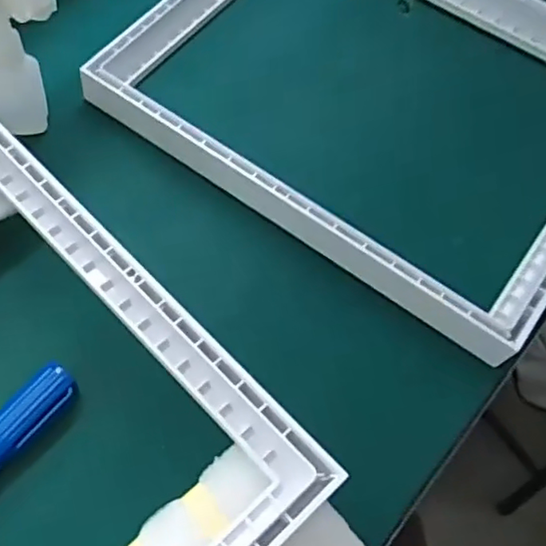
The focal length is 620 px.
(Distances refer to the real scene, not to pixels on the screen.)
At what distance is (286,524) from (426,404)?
167 mm

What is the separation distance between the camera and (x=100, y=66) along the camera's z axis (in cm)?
41.4

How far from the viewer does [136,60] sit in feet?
1.436

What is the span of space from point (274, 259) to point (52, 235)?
0.150 m

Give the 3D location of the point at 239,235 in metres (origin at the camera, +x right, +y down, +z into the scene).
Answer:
(-0.025, -0.023, 0.417)

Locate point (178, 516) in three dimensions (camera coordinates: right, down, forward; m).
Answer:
(-0.044, 0.112, 0.274)

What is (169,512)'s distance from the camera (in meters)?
0.275

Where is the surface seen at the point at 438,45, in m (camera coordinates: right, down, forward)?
(0.124, -0.175, 0.523)

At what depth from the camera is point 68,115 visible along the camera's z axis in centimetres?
42.5

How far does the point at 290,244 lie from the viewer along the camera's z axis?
0.411 m

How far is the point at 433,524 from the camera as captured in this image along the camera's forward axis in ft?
3.527

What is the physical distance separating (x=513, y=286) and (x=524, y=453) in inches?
27.18

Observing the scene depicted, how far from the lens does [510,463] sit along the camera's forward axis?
1.020m

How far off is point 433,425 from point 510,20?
0.311m

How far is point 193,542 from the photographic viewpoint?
266mm

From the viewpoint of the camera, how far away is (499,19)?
1.677 feet

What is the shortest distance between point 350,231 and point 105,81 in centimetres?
19.0
